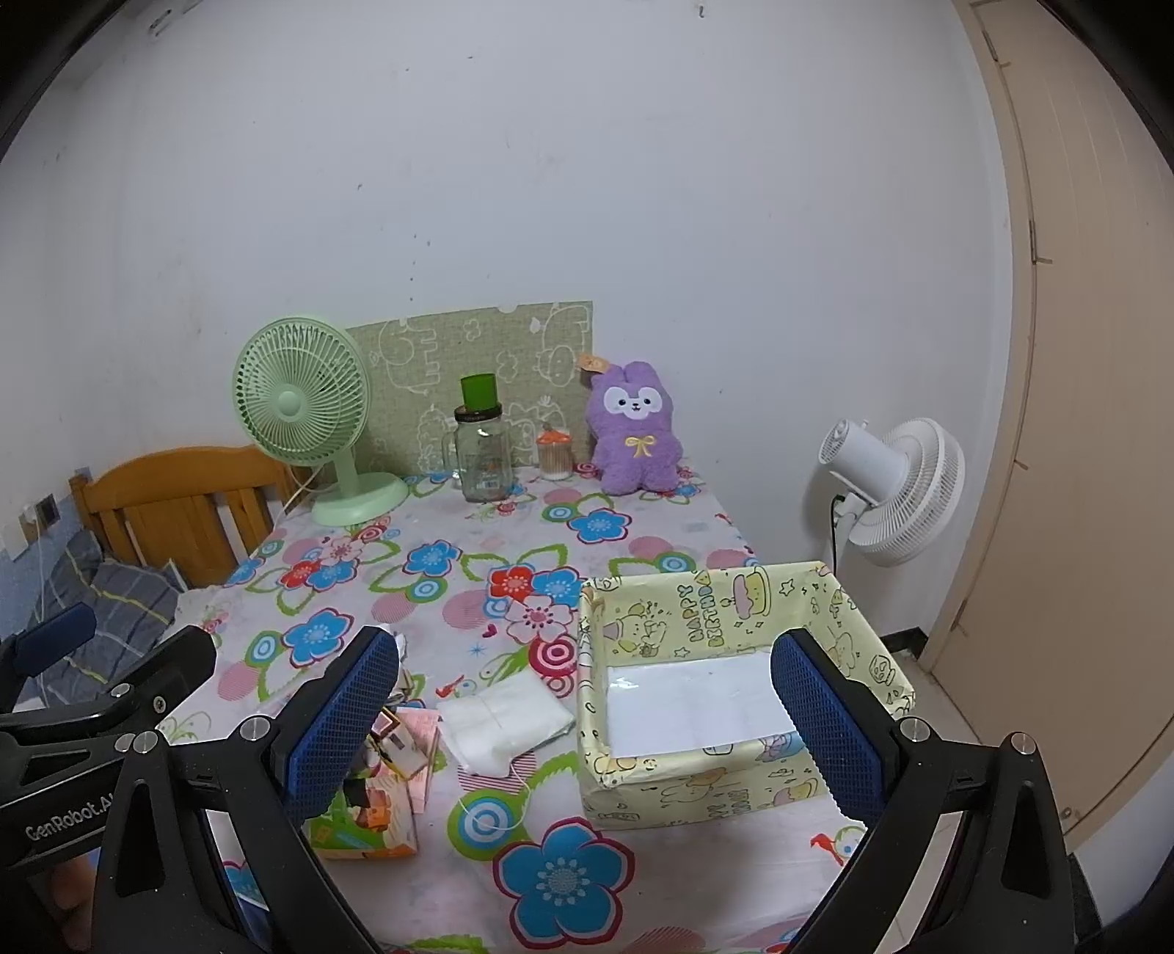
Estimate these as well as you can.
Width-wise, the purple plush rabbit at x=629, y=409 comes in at 11.8 centimeters.
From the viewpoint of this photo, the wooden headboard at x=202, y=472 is 70.6 centimeters away.
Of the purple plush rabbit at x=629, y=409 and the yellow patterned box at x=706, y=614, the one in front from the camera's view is the yellow patterned box.
